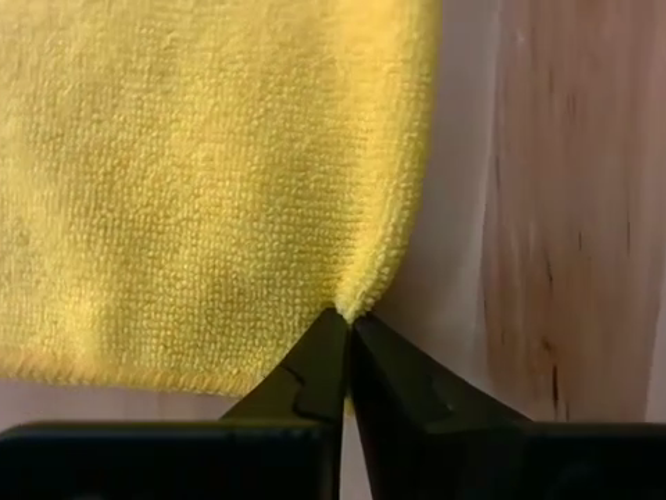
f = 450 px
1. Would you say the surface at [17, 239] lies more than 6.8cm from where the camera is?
yes
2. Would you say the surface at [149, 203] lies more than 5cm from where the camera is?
yes
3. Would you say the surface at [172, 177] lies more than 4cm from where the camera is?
yes
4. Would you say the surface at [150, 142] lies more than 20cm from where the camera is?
no
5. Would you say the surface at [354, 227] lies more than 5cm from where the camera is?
yes
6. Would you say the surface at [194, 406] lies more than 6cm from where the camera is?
yes
